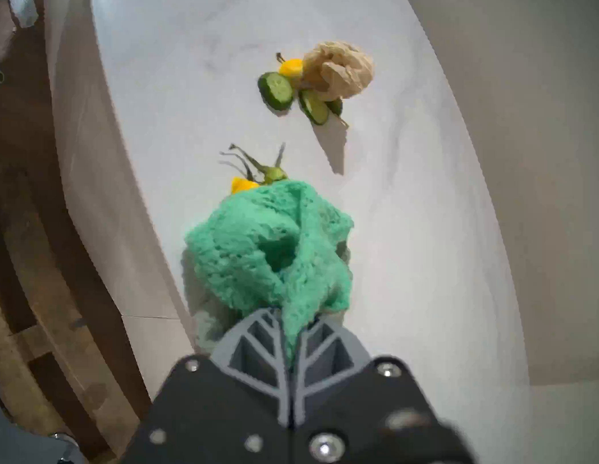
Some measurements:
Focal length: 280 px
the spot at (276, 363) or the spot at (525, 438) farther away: The spot at (525, 438)
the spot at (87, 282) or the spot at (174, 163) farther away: The spot at (87, 282)
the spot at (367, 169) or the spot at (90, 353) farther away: The spot at (90, 353)
